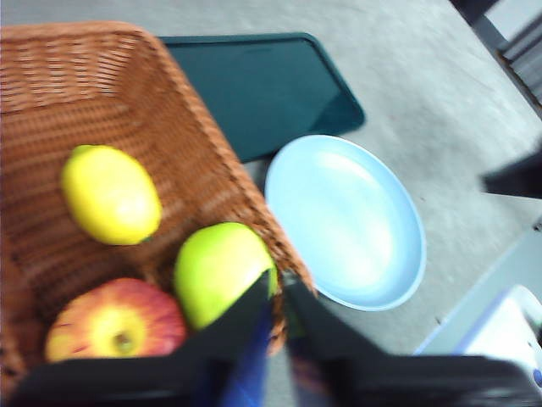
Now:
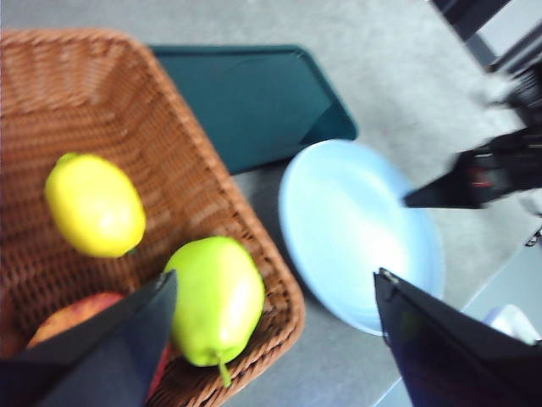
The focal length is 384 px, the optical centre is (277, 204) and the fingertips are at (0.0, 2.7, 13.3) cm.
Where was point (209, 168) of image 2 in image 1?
[220, 156]
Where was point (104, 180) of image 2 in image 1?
[120, 169]
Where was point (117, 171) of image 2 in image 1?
[133, 162]
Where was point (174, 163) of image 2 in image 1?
[186, 152]
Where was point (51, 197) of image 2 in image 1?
[67, 188]
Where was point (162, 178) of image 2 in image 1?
[174, 167]
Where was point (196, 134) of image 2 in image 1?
[207, 123]
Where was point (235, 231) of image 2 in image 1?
[247, 217]
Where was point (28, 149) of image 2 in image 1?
[43, 142]
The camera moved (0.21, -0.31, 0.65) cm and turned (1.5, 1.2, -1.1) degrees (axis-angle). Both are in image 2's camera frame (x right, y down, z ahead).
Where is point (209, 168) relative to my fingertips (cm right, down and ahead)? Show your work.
In image 1: (220, 156)
Lens distortion: small
Corrected for the turn = (220, 156) rotated by (-1.5, -1.2, 1.1) degrees = (213, 165)
Parallax in x = 213 - 209 = 4 px, too small to triangulate
Depth by eye ≈ 30.9 cm
Right of the camera = (x - centre x) * depth / focal length = (209 - 277) * 30.9 / 384 = -5.5 cm
Down from the camera = (y - centre y) * depth / focal length = (168 - 204) * 30.9 / 384 = -2.9 cm
Offset = (right, down, depth) - fingertips = (-5.5, -2.9, 30.9) - (0.0, 2.7, 13.3) = (-5.5, -5.6, 17.6) cm
If I closed now, would that point be between the fingertips? no
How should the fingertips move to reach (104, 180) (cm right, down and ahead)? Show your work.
In image 1: (120, 169)
Lens distortion: small
Corrected for the turn = (120, 169) rotated by (-1.5, -1.2, 1.1) degrees = (111, 176)
Parallax in x = 111 - 104 = 7 px, too small to triangulate
Depth by eye ≈ 25.7 cm
Right of the camera = (x - centre x) * depth / focal length = (104 - 277) * 25.7 / 384 = -11.6 cm
Down from the camera = (y - centre y) * depth / focal length = (180 - 204) * 25.7 / 384 = -1.6 cm
Offset = (right, down, depth) - fingertips = (-11.6, -1.6, 25.7) - (0.0, 2.7, 13.3) = (-11.6, -4.3, 12.4) cm
If I closed now, would that point be between the fingertips? no
